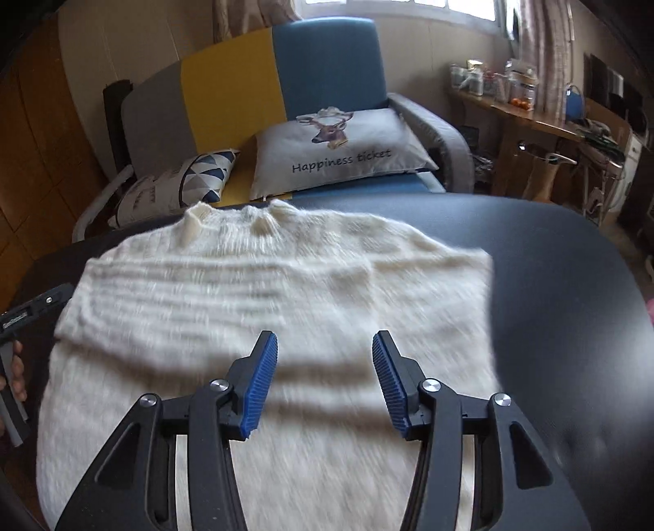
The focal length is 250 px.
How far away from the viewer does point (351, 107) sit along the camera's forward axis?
74.8cm

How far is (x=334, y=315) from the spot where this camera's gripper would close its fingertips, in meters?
0.035

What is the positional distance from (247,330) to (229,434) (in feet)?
0.337

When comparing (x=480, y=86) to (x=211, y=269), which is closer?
(x=211, y=269)

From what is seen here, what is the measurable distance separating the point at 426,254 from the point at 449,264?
0.021 meters

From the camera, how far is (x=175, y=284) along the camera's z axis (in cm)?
20.2

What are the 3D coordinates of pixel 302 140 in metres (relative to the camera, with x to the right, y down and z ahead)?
(-0.057, -0.382, 0.654)

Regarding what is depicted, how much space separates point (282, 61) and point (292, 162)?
1.418 feet

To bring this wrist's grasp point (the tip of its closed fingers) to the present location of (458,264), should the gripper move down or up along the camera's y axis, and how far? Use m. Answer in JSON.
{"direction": "up", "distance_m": 0.043}

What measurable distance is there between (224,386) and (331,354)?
0.081 metres

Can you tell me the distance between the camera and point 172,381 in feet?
0.515

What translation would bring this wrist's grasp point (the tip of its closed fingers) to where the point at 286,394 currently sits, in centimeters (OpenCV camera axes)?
(-2.3, 3.7, 0.9)

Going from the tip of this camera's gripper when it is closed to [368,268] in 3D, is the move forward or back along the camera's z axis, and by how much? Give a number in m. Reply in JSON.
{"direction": "forward", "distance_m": 0.053}

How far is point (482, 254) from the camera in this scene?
0.178 meters

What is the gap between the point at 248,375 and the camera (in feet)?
0.266

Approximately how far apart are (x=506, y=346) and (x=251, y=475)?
198mm

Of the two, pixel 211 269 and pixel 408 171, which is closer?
pixel 211 269

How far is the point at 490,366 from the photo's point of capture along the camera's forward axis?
11.7cm

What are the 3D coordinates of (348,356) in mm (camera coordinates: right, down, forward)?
(15, 49, 141)

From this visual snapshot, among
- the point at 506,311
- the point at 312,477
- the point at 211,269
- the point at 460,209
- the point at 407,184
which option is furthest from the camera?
the point at 407,184

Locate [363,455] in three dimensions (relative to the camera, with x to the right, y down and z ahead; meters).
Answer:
(0.023, 0.105, 0.115)

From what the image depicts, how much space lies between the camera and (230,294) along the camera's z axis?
0.612 ft

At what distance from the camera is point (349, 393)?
134 mm

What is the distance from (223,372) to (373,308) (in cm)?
10.6

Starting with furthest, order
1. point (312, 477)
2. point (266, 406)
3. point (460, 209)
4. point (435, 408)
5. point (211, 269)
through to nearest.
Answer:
point (460, 209) > point (211, 269) > point (266, 406) > point (312, 477) > point (435, 408)

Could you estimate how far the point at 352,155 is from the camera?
2.078 ft

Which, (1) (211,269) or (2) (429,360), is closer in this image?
(2) (429,360)
